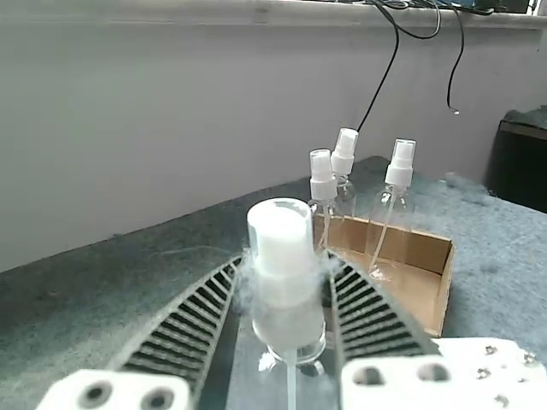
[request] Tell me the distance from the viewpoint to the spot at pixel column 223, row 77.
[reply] The spot at pixel column 223, row 77 has a depth from the camera of 19.4 inches.
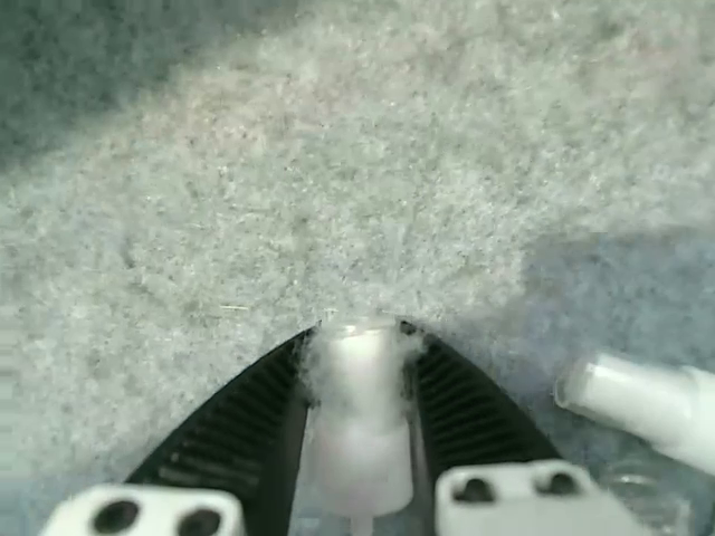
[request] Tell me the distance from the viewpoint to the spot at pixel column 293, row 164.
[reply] The spot at pixel column 293, row 164 has a depth from the camera of 5.1 inches.
